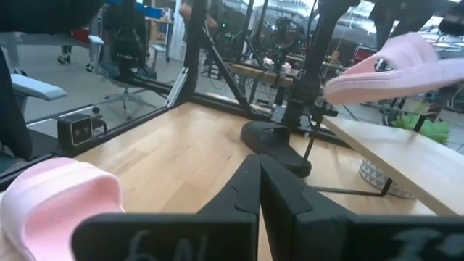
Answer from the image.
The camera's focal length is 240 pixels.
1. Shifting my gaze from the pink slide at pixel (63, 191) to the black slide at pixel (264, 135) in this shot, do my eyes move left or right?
right
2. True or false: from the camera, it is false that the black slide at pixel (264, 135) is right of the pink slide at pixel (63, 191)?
false
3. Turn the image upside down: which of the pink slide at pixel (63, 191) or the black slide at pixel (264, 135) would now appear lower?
the black slide
